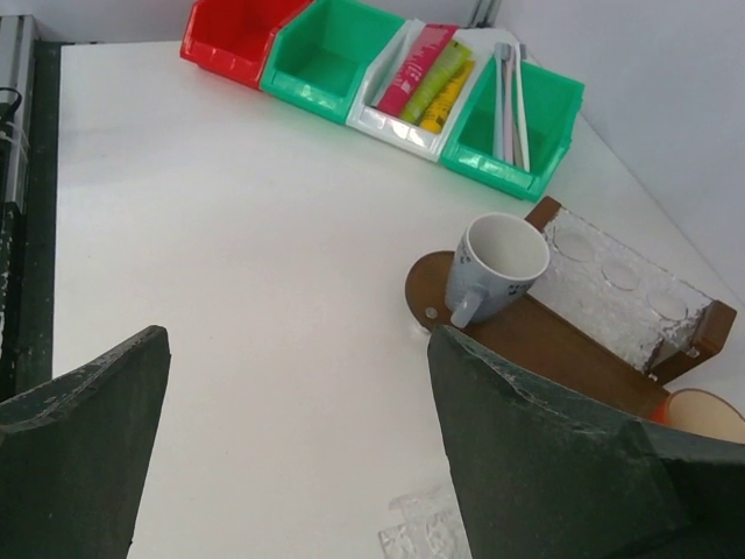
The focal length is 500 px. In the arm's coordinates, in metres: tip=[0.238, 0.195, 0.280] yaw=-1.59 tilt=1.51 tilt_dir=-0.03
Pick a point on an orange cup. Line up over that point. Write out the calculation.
Orange cup: pixel (694, 410)
Spot straight below the gripper: (273, 515)
Gap right in the picture ≈ 0.314 m
Gap up in the picture ≈ 0.062 m
Picture right, in the arm's axes = (cos(yaw), sin(yaw)) = (cos(-1.59), sin(-1.59)) = (-0.019, -1.000)
Picture up, in the arm's axes = (-sin(yaw), cos(yaw)) = (1.000, -0.019)
Move = gap right × picture right + gap up × picture up = 0.314 × (-0.019, -1.000) + 0.062 × (1.000, -0.019) = (0.056, -0.315) m
Goal = tip + move = (0.238, 0.195) + (0.056, -0.315) = (0.294, -0.120) m
Length of the move = √(0.056² + (-0.315)²) = 0.320 m
Lined up already (within 0.02 m)? 0.320 ≥ 0.02, so no
